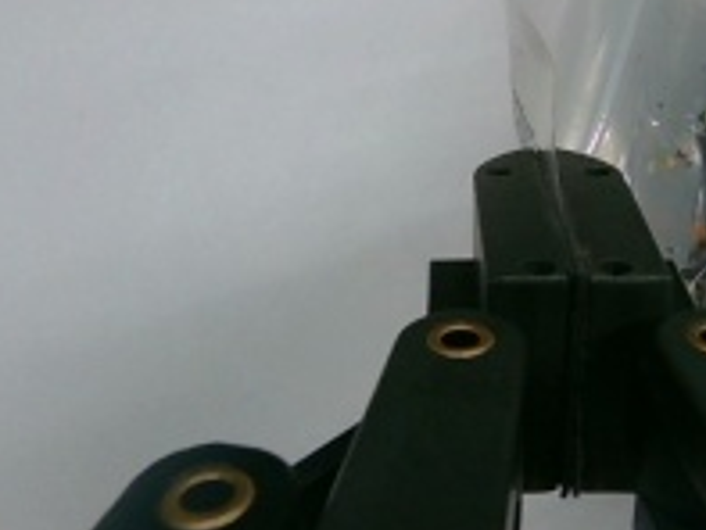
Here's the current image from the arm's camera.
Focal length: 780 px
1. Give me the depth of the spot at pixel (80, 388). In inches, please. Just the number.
6.1
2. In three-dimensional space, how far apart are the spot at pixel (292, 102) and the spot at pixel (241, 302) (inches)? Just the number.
2.2
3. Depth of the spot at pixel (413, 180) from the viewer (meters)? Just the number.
0.181
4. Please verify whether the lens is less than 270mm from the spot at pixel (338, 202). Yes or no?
Yes
